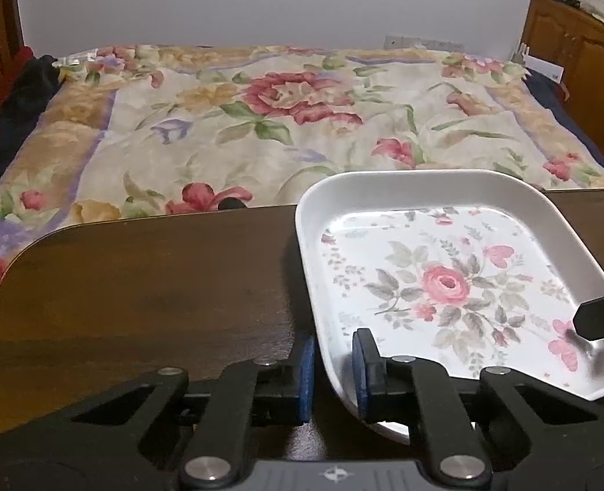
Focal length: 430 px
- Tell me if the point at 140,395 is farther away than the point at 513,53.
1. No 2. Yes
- 1.
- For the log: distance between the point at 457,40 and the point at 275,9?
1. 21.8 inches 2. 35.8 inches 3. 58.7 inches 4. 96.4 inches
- 2.
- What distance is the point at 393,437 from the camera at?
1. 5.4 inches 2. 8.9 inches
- 1.
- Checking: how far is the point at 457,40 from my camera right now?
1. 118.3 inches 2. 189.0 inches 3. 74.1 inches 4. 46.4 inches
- 3.
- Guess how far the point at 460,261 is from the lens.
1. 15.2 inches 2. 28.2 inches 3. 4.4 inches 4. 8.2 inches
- 4.
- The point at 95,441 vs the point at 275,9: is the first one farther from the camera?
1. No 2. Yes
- 1.
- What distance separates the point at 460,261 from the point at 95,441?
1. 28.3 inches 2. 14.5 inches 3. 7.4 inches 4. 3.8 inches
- 3.
